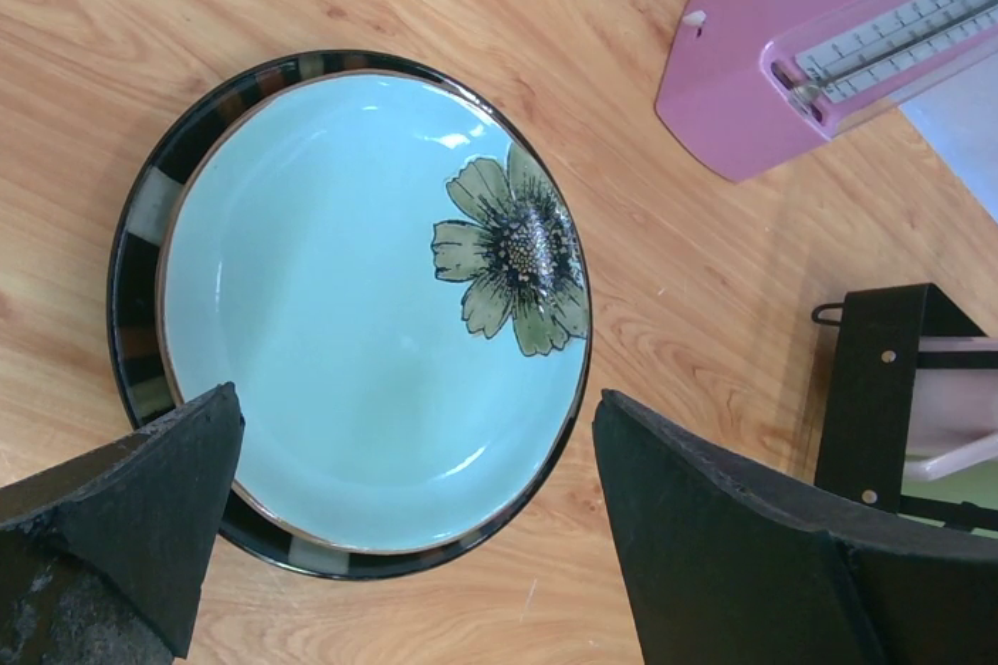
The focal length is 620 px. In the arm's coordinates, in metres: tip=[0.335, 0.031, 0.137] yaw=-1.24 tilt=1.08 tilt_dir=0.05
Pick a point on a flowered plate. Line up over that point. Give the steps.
Flowered plate: at (372, 294)
Where the gripper would land: (287, 401)
Error right in the image ~ 0.036 m
Error up in the image ~ 0.047 m
Image right, in the arm's axes = (cos(yaw), sin(yaw)) = (cos(-1.24), sin(-1.24)) = (0.325, -0.946)
Image up, in the arm's axes = (-sin(yaw), cos(yaw)) = (0.946, 0.325)
Move = error right * image right + error up * image up = 0.036 * (0.325, -0.946) + 0.047 * (0.946, 0.325) = (0.056, -0.019) m
Target = tip + move = (0.335, 0.031) + (0.056, -0.019) = (0.391, 0.012) m
Length of the move = sqrt(0.056**2 + (-0.019)**2) = 0.059 m
Lined up before the move (within 0.02 m)? 0.059 >= 0.02, so no
